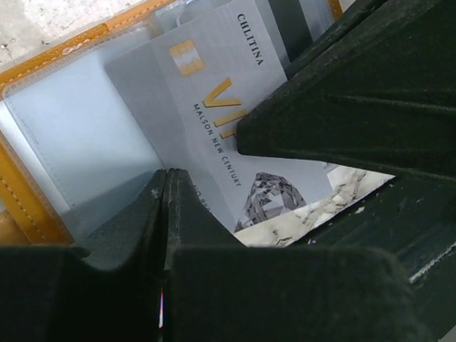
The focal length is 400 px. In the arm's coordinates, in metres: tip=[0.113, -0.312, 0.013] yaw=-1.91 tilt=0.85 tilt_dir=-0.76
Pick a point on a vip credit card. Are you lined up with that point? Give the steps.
Vip credit card: at (195, 77)
Going straight down, the gripper lands at: (160, 173)
Error right in the image ≈ 0.007 m
Error up in the image ≈ 0.037 m
Image right, in the arm's axes = (cos(yaw), sin(yaw)) = (cos(-1.91), sin(-1.91)) = (-0.333, -0.943)
Image up, in the arm's axes = (-sin(yaw), cos(yaw)) = (0.943, -0.333)
Move = error right × image right + error up × image up = 0.007 × (-0.333, -0.943) + 0.037 × (0.943, -0.333) = (0.033, -0.019) m
New position = tip + move = (0.113, -0.312) + (0.033, -0.019) = (0.146, -0.331) m
Distance to move = √(0.033² + (-0.019)²) = 0.038 m
Lined up (within 0.02 m)? 0.038 ≥ 0.02, so no
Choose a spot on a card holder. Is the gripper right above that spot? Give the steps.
Card holder: at (61, 150)
Going straight down, the gripper lands at: (160, 173)
Error right in the image ≈ -0.038 m
Error up in the image ≈ 0.013 m
Image right, in the arm's axes = (cos(yaw), sin(yaw)) = (cos(-1.91), sin(-1.91)) = (-0.333, -0.943)
Image up, in the arm's axes = (-sin(yaw), cos(yaw)) = (0.943, -0.333)
Move = error right × image right + error up × image up = -0.038 × (-0.333, -0.943) + 0.013 × (0.943, -0.333) = (0.025, 0.032) m
New position = tip + move = (0.113, -0.312) + (0.025, 0.032) = (0.138, -0.280) m
Distance to move = √(0.025² + 0.032²) = 0.041 m
Lined up (within 0.02 m)? 0.041 ≥ 0.02, so no
